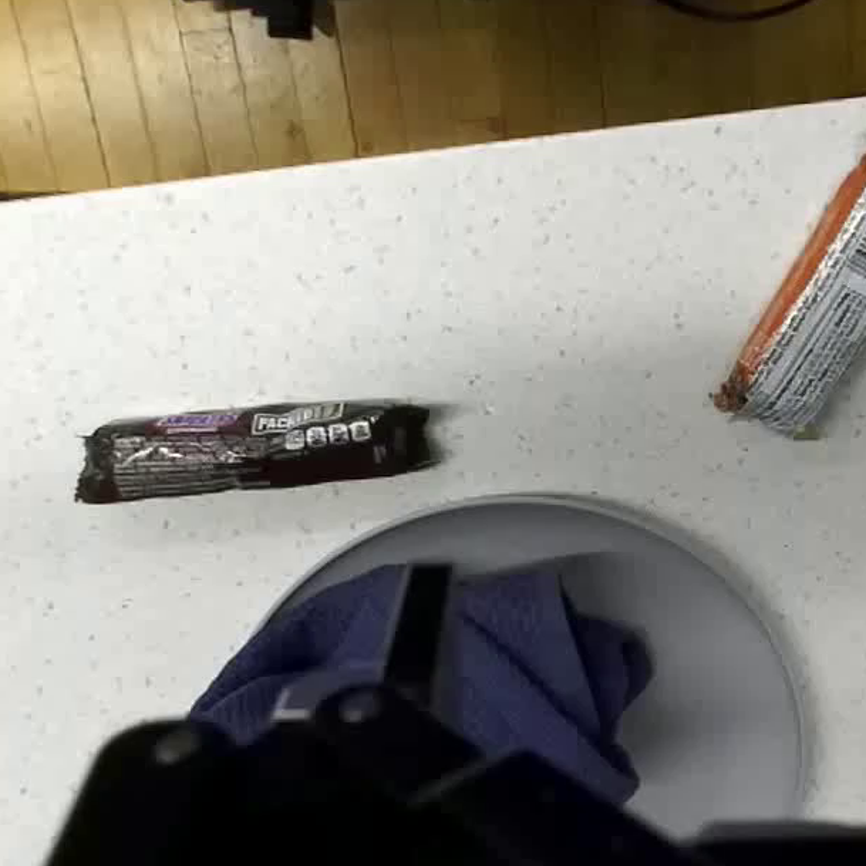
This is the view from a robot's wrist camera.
The orange-and-silver bar at (845, 287) and the cloth at (533, 681): distance?
(A) 19.0 cm
(B) 12.7 cm
A
What does the dark brown bar at (253, 450) measure across?
(A) 3.2 cm
(B) 6.5 cm
A
Compute the depth of the orange-and-silver bar at (845, 287) in camera coordinates.
(A) 8.3 cm
(B) 39.3 cm
(C) 18.1 cm
(D) 3.8 cm
B
